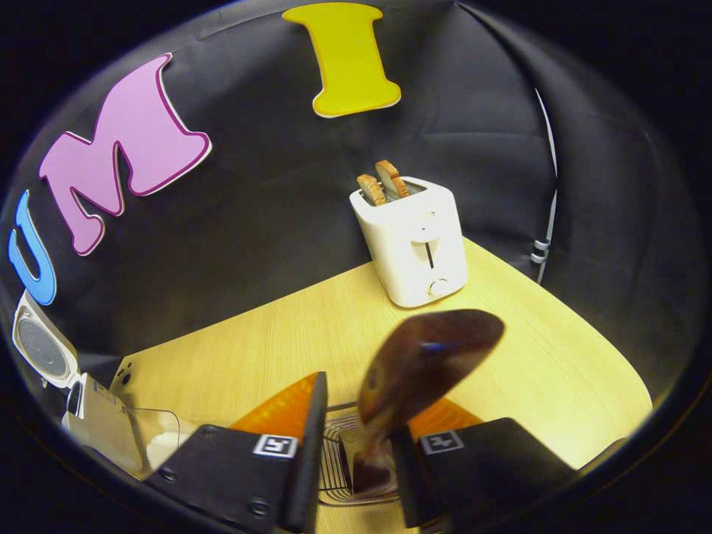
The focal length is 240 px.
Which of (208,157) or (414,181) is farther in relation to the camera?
(414,181)

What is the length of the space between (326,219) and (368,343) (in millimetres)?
250

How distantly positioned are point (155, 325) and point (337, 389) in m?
0.490

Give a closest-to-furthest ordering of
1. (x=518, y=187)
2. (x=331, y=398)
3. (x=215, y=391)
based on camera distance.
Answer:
(x=331, y=398) → (x=215, y=391) → (x=518, y=187)

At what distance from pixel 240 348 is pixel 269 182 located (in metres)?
0.337

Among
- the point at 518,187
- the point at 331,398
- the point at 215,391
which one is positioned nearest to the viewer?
the point at 331,398

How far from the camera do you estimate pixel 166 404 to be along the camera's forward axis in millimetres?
281

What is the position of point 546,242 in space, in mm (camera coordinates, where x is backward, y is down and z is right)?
(-436, -69, 458)

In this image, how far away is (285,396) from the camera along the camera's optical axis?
0.102 meters

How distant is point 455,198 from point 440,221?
0.751ft

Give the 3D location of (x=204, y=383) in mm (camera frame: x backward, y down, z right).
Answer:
(-325, 240, -275)

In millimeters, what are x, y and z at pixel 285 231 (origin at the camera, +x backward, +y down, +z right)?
(-406, -71, -123)

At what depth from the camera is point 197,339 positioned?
1.479 ft

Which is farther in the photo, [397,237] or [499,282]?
[499,282]

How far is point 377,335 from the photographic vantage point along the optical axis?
0.322m

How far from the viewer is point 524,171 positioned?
36.1cm

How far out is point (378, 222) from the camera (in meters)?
0.268

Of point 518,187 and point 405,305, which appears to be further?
point 518,187

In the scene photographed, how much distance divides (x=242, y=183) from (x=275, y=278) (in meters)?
0.221

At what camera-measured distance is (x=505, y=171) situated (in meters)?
0.375

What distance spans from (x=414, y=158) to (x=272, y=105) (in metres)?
0.272

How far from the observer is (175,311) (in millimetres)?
413

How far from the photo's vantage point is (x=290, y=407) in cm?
9.2
